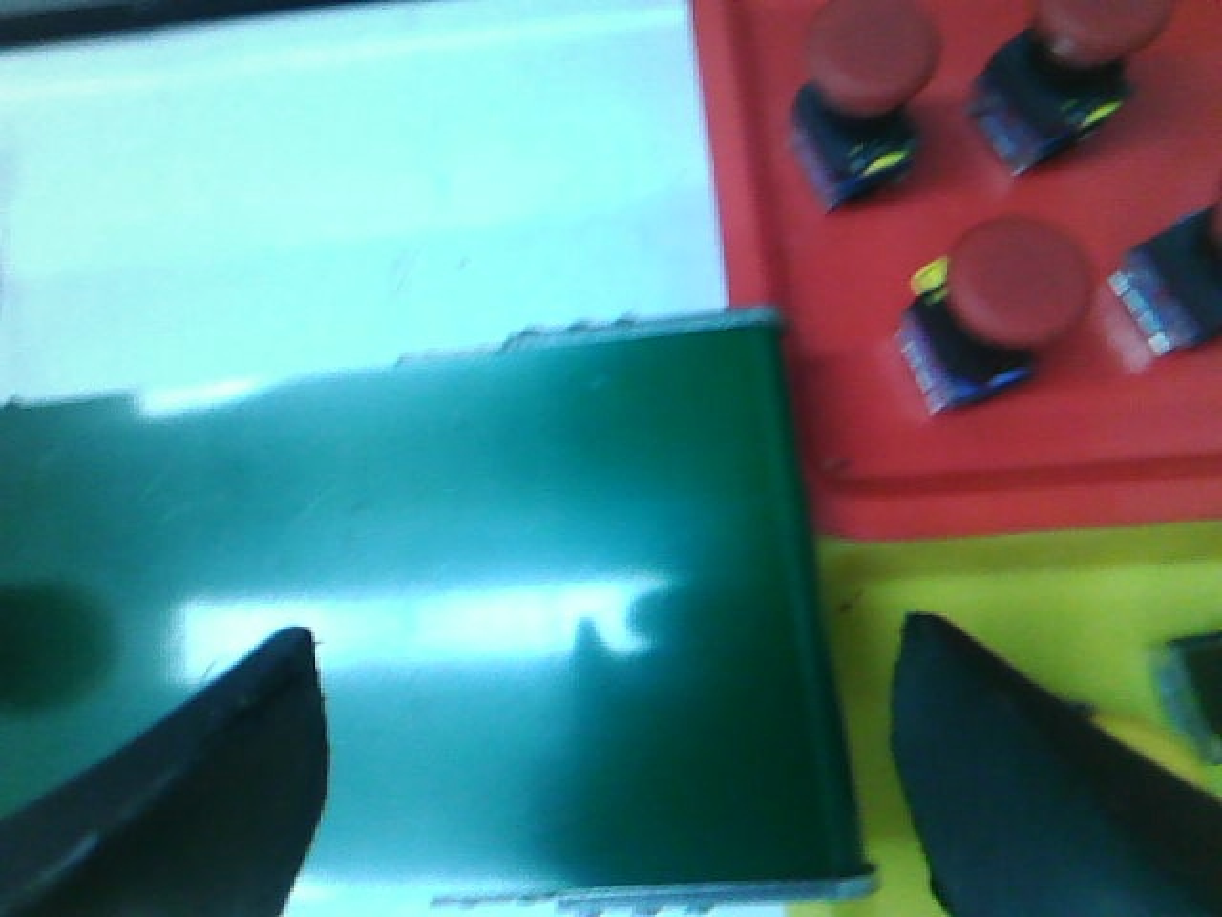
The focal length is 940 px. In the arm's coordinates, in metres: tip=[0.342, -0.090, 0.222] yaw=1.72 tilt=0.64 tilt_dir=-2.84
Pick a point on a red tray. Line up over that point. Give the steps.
Red tray: pixel (1110, 440)
Going straight down, the gripper lands at: (683, 695)
Error right in the image ≈ 0.139 m
Error up in the image ≈ 0.079 m
Image right, in the arm's axes = (cos(yaw), sin(yaw)) = (cos(1.72), sin(1.72)) = (-0.149, 0.989)
Image up, in the arm's axes = (-sin(yaw), cos(yaw)) = (-0.989, -0.149)
Move = error right * image right + error up * image up = 0.139 * (-0.149, 0.989) + 0.079 * (-0.989, -0.149) = (-0.099, 0.126) m
New position = tip + move = (0.342, -0.090) + (-0.099, 0.126) = (0.243, 0.036) m
Length of the move = sqrt((-0.099)^2 + 0.126^2) = 0.160 m
Lined up already (within 0.02 m)? 0.160 >= 0.02, so no
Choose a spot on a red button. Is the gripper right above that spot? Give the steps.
Red button: pixel (875, 48)
Going straight down, the gripper lands at: (683, 695)
Error right in the image ≈ 0.062 m
Error up in the image ≈ 0.177 m
Image right, in the arm's axes = (cos(yaw), sin(yaw)) = (cos(1.72), sin(1.72)) = (-0.149, 0.989)
Image up, in the arm's axes = (-sin(yaw), cos(yaw)) = (-0.989, -0.149)
Move = error right * image right + error up * image up = 0.062 * (-0.149, 0.989) + 0.177 * (-0.989, -0.149) = (-0.184, 0.035) m
New position = tip + move = (0.342, -0.090) + (-0.184, 0.035) = (0.158, -0.055) m
Length of the move = sqrt((-0.184)^2 + 0.035^2) = 0.187 m
Lined up (within 0.02 m)? 0.187 >= 0.02, so no
